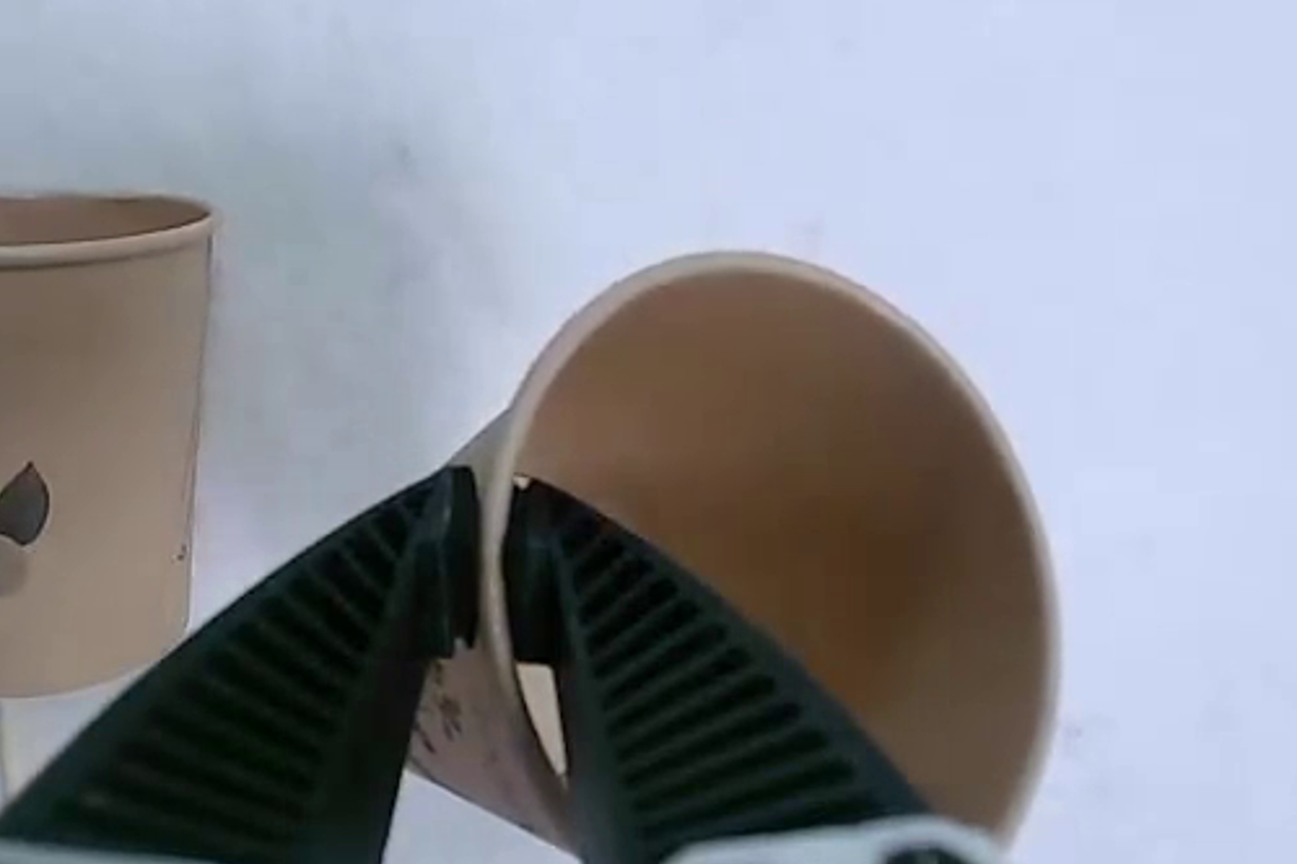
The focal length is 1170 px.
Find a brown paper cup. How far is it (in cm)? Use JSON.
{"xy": [19, 341], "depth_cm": 19.5}
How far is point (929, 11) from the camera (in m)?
0.254
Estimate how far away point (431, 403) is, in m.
0.265
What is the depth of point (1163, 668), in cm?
27.3
